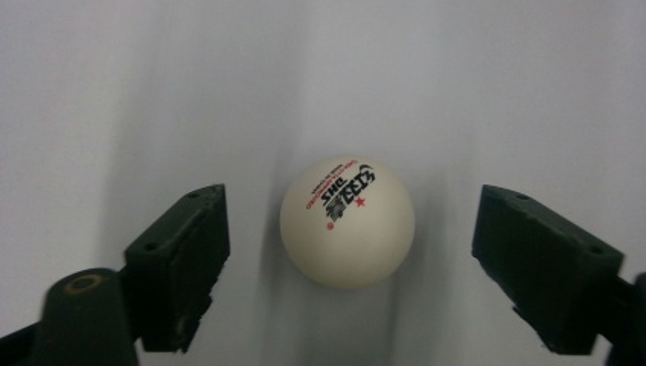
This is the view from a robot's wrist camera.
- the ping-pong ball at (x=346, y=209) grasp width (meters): 0.038
